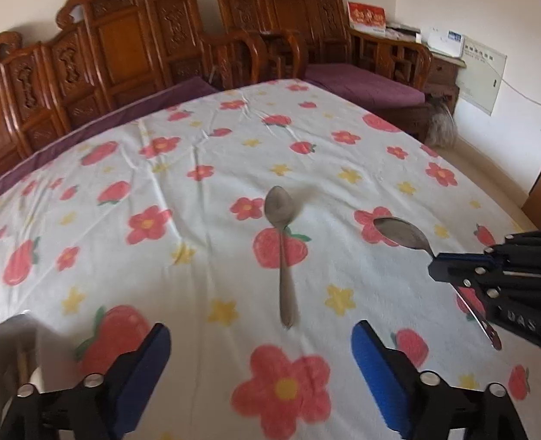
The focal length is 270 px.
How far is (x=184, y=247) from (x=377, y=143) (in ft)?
1.04

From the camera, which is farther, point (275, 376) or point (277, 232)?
point (277, 232)

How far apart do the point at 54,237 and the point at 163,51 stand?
3.309 feet

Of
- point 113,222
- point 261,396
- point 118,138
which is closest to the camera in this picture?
point 261,396

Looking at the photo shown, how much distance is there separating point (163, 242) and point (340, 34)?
150.6 cm

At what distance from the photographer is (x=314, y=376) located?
6.23 inches

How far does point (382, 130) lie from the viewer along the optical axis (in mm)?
414

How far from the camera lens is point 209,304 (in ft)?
0.66

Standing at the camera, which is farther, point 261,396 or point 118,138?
point 118,138

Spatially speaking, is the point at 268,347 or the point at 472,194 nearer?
the point at 268,347

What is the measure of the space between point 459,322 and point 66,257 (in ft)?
1.34

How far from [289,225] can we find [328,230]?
38 millimetres

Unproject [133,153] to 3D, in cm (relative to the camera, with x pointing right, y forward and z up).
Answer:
(-22.0, 38.4, 11.4)

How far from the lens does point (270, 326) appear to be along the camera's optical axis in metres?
0.19

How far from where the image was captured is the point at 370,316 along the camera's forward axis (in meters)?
0.19

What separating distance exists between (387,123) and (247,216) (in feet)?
1.12

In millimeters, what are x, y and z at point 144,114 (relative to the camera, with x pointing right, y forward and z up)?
(-433, 808, 385)

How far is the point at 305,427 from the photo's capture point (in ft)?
0.44

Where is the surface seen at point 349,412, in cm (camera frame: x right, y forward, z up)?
(5.5, 13.8, -12.6)

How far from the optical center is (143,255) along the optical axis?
0.24 metres

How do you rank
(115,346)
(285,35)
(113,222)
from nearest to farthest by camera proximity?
1. (115,346)
2. (113,222)
3. (285,35)

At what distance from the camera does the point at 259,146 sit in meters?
0.37

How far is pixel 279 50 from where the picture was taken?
763 millimetres
